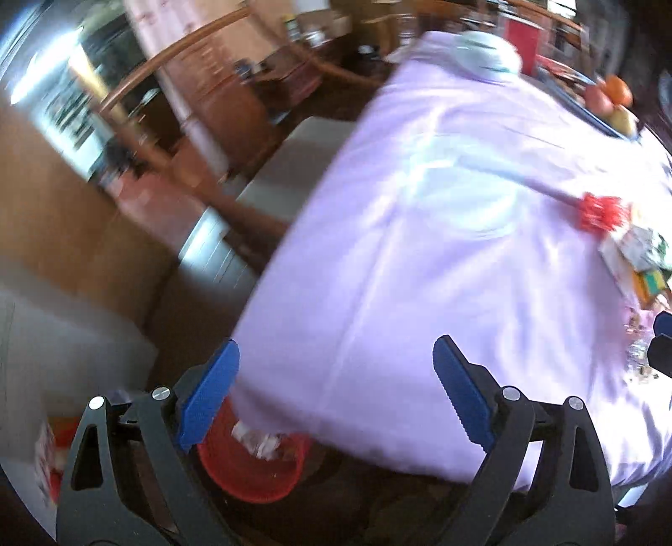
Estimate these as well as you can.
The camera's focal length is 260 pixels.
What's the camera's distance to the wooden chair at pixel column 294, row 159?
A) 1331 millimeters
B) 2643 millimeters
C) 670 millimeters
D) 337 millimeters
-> C) 670 millimeters
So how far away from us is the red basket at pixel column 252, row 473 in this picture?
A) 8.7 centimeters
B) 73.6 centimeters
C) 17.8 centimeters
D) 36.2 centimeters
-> D) 36.2 centimeters
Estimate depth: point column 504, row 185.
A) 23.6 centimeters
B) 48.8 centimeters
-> A) 23.6 centimeters
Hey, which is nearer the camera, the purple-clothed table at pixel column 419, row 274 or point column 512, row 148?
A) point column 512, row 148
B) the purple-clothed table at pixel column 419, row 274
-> B) the purple-clothed table at pixel column 419, row 274
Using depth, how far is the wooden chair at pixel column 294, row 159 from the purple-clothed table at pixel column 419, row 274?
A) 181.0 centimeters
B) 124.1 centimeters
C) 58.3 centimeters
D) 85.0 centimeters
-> C) 58.3 centimeters
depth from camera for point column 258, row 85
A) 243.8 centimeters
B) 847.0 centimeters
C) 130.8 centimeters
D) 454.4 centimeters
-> C) 130.8 centimeters
